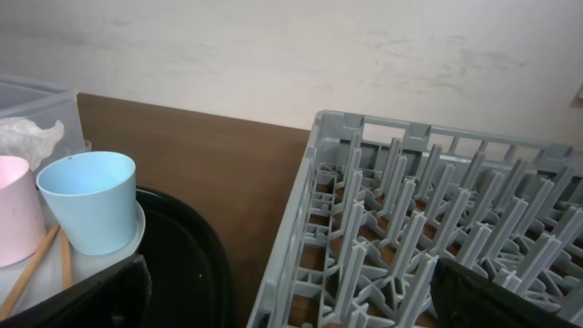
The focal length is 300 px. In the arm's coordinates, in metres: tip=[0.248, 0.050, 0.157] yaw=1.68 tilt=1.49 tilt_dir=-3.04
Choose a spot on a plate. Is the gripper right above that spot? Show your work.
Plate: at (46, 285)
Where the gripper would land: below the image
Offset right in the image: about -0.208 m
Offset up in the image: about 0.109 m
Image right, in the arm's axes = (cos(yaw), sin(yaw)) = (cos(1.68), sin(1.68)) = (-0.109, 0.994)
Image up, in the arm's axes = (-sin(yaw), cos(yaw)) = (-0.994, -0.109)
Move = offset right * image right + offset up * image up = -0.208 * (-0.109, 0.994) + 0.109 * (-0.994, -0.109) = (-0.086, -0.219) m
Target = tip + move = (0.248, 0.050) + (-0.086, -0.219) = (0.162, -0.169) m
Length of the move = sqrt((-0.086)^2 + (-0.219)^2) = 0.235 m
Lined up (within 0.02 m)? 0.235 >= 0.02, so no
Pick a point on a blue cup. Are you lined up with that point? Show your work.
Blue cup: at (86, 183)
Where the gripper would land: below the image
Offset right in the image: about -0.195 m
Offset up in the image: about 0.175 m
Image right, in the arm's axes = (cos(yaw), sin(yaw)) = (cos(1.68), sin(1.68)) = (-0.109, 0.994)
Image up, in the arm's axes = (-sin(yaw), cos(yaw)) = (-0.994, -0.109)
Move = offset right * image right + offset up * image up = -0.195 * (-0.109, 0.994) + 0.175 * (-0.994, -0.109) = (-0.153, -0.213) m
Target = tip + move = (0.248, 0.050) + (-0.153, -0.213) = (0.095, -0.163) m
Length of the move = sqrt((-0.153)^2 + (-0.213)^2) = 0.262 m
Lined up (within 0.02 m)? 0.262 >= 0.02, so no
